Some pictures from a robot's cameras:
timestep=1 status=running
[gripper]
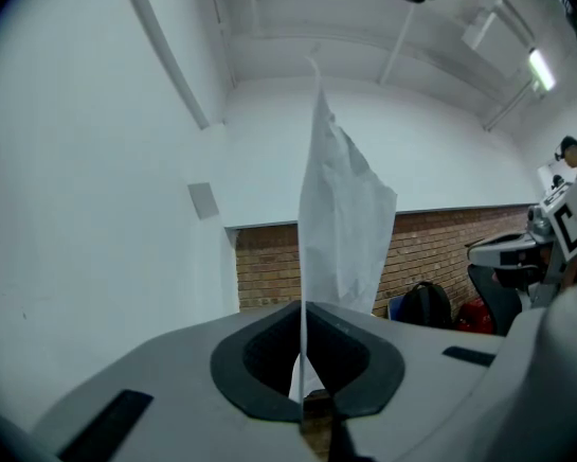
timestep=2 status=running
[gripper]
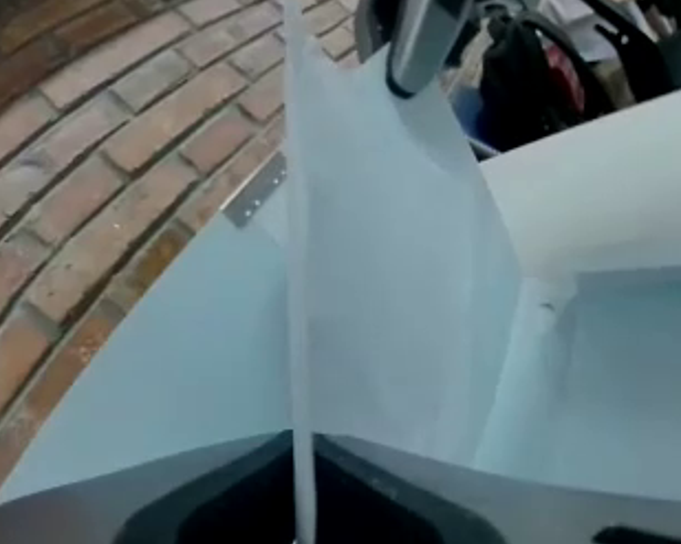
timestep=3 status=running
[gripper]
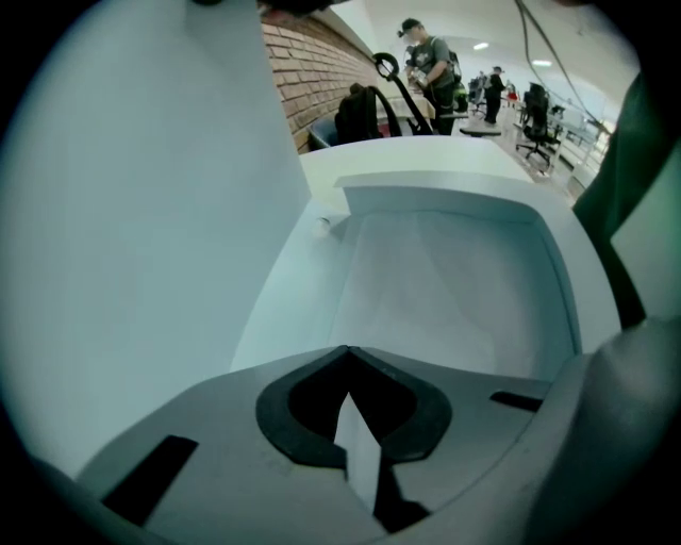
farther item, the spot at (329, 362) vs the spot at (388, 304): The spot at (388, 304)
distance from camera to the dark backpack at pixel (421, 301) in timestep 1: 67.9 cm
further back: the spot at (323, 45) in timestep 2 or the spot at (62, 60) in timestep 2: The spot at (323, 45) in timestep 2
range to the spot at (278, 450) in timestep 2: 9.0 cm
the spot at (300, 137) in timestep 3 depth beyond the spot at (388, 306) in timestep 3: 35.6 cm
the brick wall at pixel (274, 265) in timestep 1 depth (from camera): 108.0 cm
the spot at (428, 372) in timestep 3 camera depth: 6.5 cm
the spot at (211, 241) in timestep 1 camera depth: 92.5 cm
